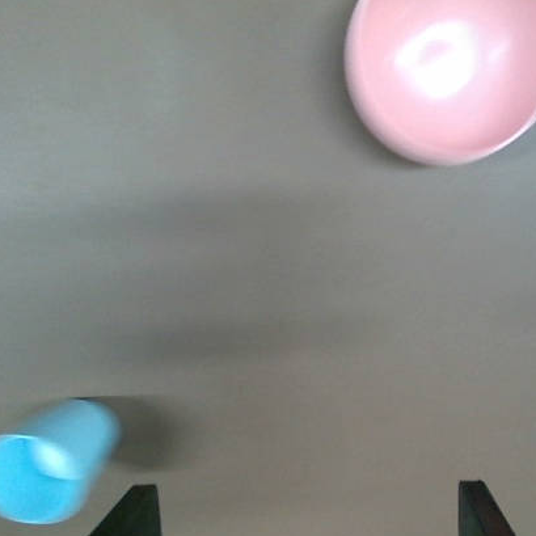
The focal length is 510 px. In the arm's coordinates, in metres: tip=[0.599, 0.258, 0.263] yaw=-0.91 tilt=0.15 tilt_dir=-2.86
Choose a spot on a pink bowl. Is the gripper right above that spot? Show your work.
Pink bowl: at (454, 68)
Spot straight below the gripper: (347, 292)
Error right in the image ≈ 0.079 m
Error up in the image ≈ 0.168 m
Image right, in the arm's axes = (cos(yaw), sin(yaw)) = (cos(-0.91), sin(-0.91)) = (0.614, -0.790)
Image up, in the arm's axes = (-sin(yaw), cos(yaw)) = (0.790, 0.614)
Move = error right × image right + error up × image up = 0.079 × (0.614, -0.790) + 0.168 × (0.790, 0.614) = (0.181, 0.041) m
New position = tip + move = (0.599, 0.258) + (0.181, 0.041) = (0.780, 0.299) m
Distance to move = √(0.181² + 0.041²) = 0.186 m
Lined up (within 0.02 m)? 0.186 ≥ 0.02, so no
